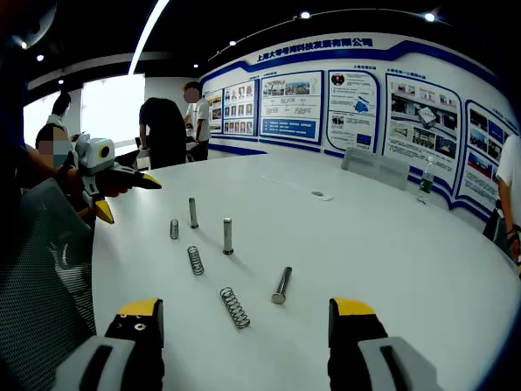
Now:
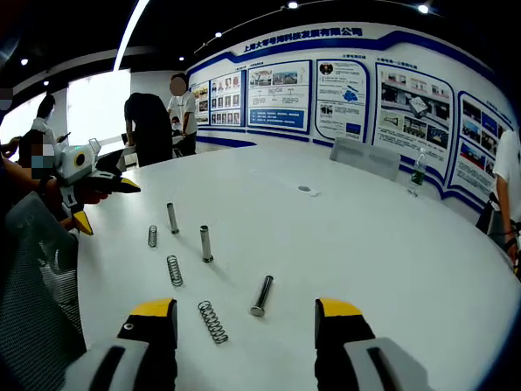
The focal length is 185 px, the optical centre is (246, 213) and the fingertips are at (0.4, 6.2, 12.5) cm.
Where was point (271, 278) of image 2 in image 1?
[290, 269]
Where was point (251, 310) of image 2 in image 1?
[272, 297]
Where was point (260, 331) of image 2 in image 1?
[279, 318]
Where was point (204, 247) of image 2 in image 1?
[225, 241]
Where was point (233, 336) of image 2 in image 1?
[254, 322]
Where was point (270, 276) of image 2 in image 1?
[289, 268]
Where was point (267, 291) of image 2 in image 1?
[286, 281]
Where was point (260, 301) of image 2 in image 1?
[280, 289]
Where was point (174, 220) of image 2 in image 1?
[195, 215]
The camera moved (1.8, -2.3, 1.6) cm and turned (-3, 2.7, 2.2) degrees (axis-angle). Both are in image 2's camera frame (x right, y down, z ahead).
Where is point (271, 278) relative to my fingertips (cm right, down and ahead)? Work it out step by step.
Same point in image 1: (290, 269)
Lens distortion: small
Corrected for the turn = (290, 269) rotated by (3, -2.7, -2.2) degrees = (282, 257)
Disparity in y = 257 − 278 = -21 px
Pixels from centre = 257 − 213 = 44 px
Depth = (focal length × move down − pixels from centre × move ahead) ÷ disparity = (185 × (-2.3) − 44 × 1.6) ÷ (-21) = (-425.5 − 70.4) ÷ (-21) = -495.9 ÷ (-21) = 23.6 cm
Right of the camera ≈ 3.4 cm
Down from the camera ≈ 8.6 cm
From the fingertips = (right, down, depth) − fingertips = (3.4, 8.6, 23.6) − (0.4, 6.2, 12.5) = (3.0, 2.4, 11.1) cm
Between the fingers? no
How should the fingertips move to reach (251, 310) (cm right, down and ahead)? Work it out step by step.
Same point in image 1: (272, 297)
Lens distortion: too large to triangulate
Estimated depth ≈ 18.9 cm
Right of the camera ≈ 0.6 cm
Down from the camera ≈ 11.0 cm
From the fingertips = (right, down, depth) − fingertips = (0.6, 11.0, 18.9) − (0.4, 6.2, 12.5) = (0.2, 4.8, 6.4) cm
Between the fingers? no
